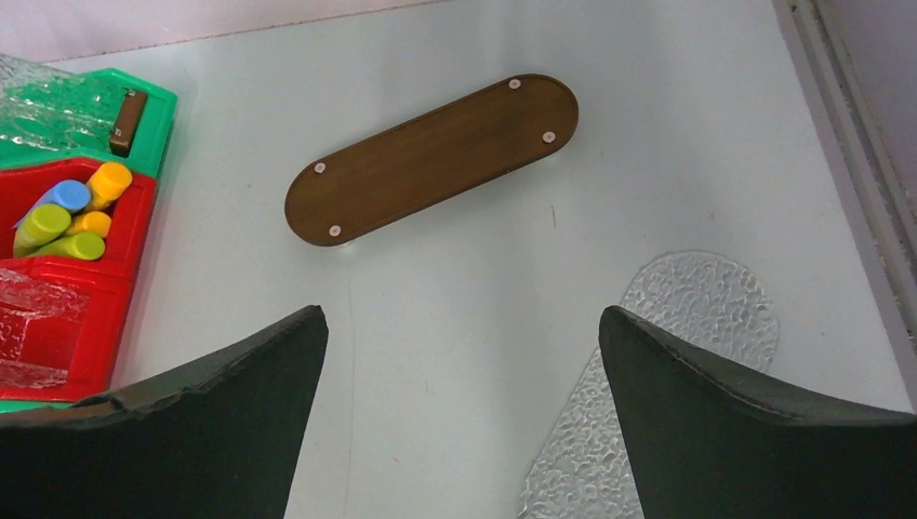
Fingertips: closer than 66 cm to the oval wooden tray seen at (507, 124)? (Y/N) Y.
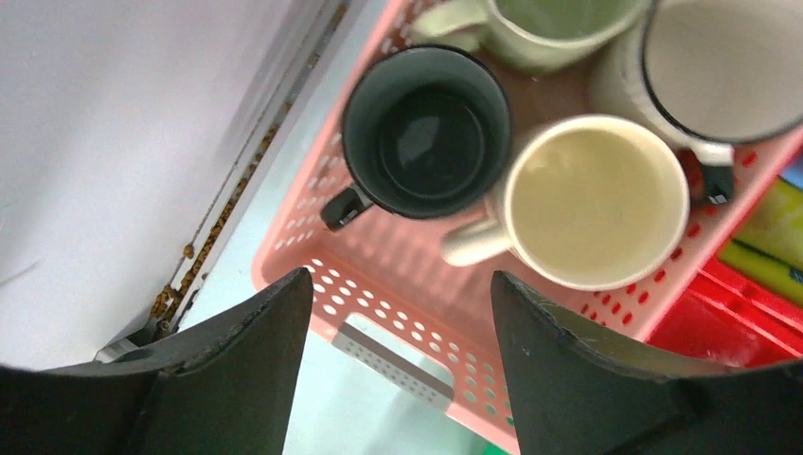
Fingertips: closer than 40 cm to the pale green mug seen at (562, 27)? (Y/N) Y.
